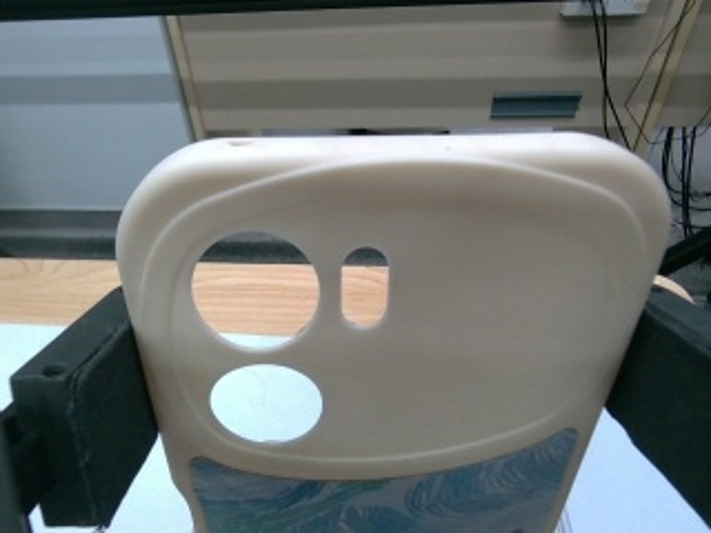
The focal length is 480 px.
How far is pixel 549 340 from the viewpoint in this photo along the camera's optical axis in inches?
2.90

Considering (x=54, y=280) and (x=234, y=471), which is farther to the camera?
(x=54, y=280)

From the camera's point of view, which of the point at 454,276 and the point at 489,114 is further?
the point at 489,114

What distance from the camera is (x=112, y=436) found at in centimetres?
6.7

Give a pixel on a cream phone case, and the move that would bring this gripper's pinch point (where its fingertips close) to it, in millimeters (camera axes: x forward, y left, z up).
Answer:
(449, 289), offset (-44, -8, 3)

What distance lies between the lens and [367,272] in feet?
1.216

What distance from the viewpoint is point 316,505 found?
0.084 meters

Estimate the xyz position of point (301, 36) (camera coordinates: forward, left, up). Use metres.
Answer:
(1.173, 0.134, 0.563)

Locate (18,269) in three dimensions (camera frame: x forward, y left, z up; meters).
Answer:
(0.396, 0.284, -0.003)

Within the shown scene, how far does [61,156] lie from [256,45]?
702 mm

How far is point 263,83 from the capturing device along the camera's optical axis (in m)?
1.257

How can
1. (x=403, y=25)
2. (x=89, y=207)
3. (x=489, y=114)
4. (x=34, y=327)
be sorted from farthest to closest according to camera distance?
(x=89, y=207) → (x=489, y=114) → (x=403, y=25) → (x=34, y=327)

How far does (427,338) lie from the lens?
73 millimetres

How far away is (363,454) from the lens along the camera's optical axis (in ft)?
0.264

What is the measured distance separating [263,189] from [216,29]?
1299mm

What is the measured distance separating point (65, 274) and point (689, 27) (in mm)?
1321

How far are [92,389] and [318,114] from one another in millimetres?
1315

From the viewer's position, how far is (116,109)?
1.302 m
